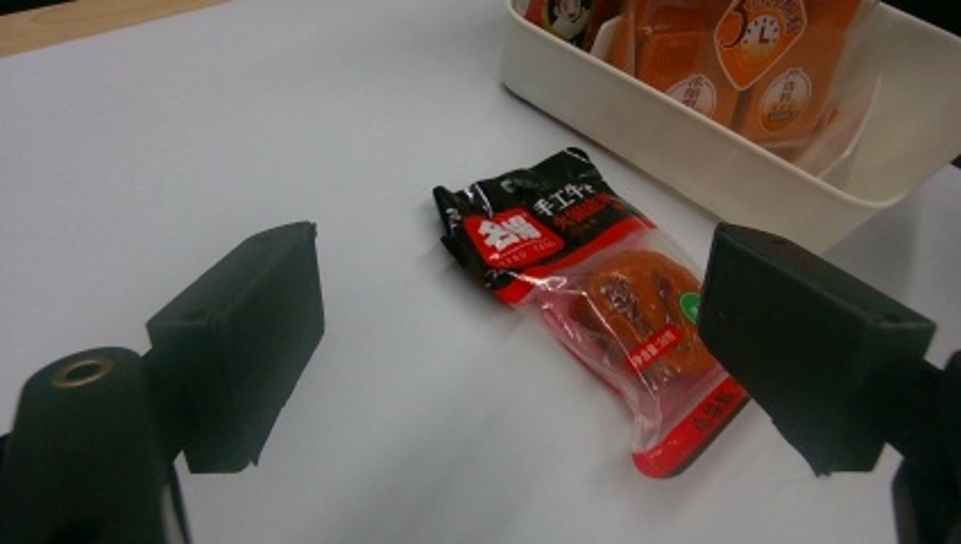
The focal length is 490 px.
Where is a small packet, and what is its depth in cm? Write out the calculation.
Pixel: (558, 245)
Endpoints: (501, 177), (720, 428)
Apparent size = sqrt((720 - 501)^2 + (428 - 177)^2) = 333 px
Physical size: about 15.0 cm
Depth = focal length * physical size / apparent size = 490 * 15.0 / 333 = 22.1 cm
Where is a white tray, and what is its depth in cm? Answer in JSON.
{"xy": [746, 184], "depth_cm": 24.9}
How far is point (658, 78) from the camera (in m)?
0.26
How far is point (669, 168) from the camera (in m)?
0.27
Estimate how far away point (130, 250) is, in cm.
19.1
